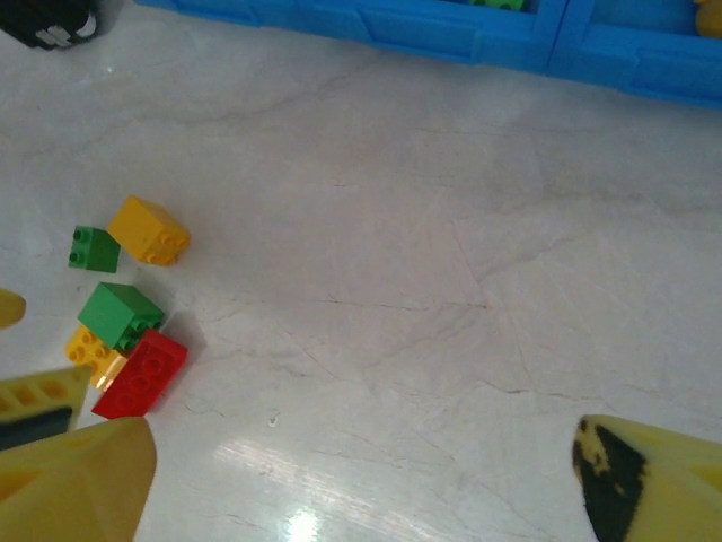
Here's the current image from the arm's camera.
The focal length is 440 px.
Query: If you swept your eyes down from the top edge of the picture, which of the green lego at (116, 313) or the yellow block at (143, 228) would you come to first?
(A) the yellow block (B) the green lego
Result: (A) the yellow block
Query: For the yellow block at (143, 228) to come early in a sideways sweep across the picture, which side should the sweep start on, right or left?
(A) left (B) right
Result: (A) left
